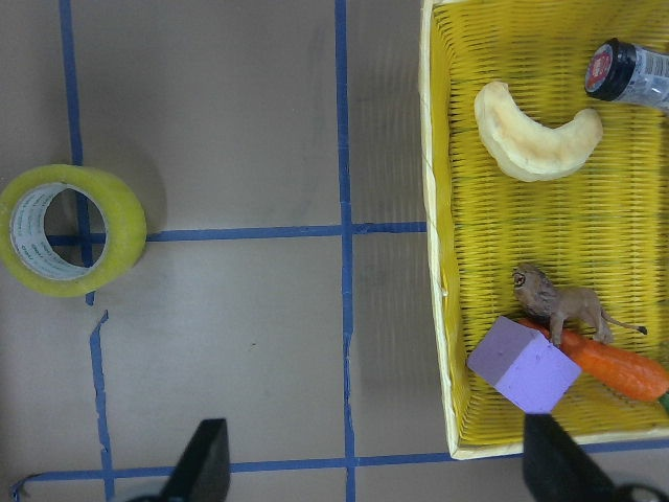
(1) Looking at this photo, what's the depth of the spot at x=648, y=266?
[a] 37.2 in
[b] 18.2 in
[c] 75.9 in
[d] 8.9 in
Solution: b
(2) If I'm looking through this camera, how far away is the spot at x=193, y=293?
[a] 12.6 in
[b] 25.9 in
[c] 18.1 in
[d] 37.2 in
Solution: c
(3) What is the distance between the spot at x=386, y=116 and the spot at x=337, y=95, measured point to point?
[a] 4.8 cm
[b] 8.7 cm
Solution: a
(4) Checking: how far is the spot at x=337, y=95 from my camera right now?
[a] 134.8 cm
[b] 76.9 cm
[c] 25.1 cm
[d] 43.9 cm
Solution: d
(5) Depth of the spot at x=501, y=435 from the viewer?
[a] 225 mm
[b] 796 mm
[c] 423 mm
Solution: c
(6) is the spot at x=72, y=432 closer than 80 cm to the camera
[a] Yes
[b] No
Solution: a
